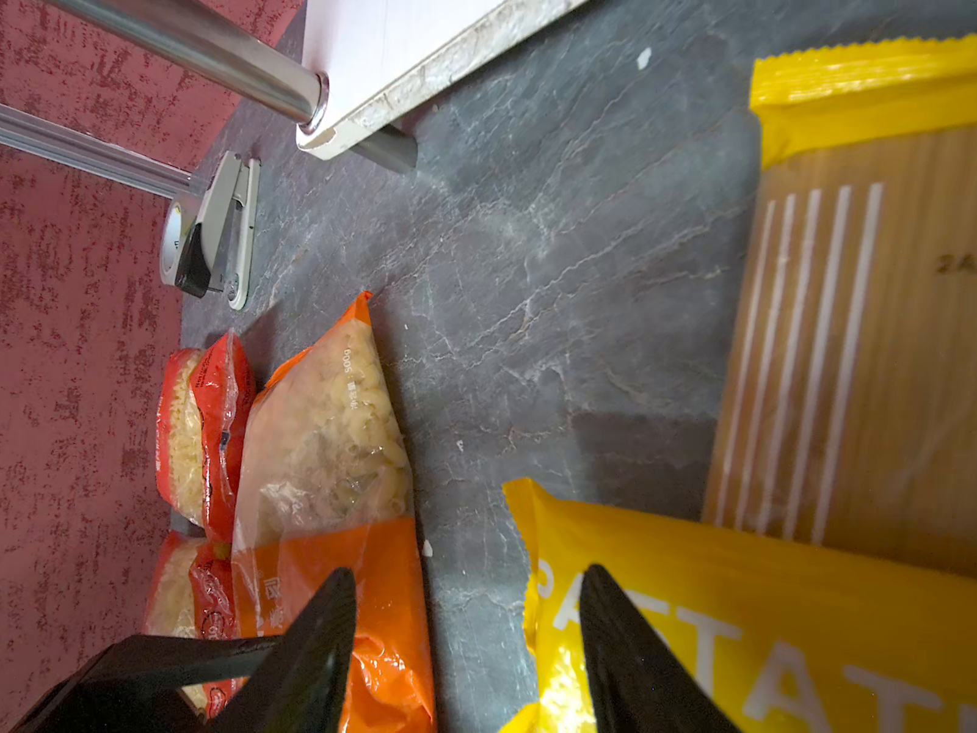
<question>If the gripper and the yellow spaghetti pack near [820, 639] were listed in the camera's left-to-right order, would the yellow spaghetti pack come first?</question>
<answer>no</answer>
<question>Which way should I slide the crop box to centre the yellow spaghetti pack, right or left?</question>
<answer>right</answer>
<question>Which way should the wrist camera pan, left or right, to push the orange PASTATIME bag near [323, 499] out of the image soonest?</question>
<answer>right</answer>
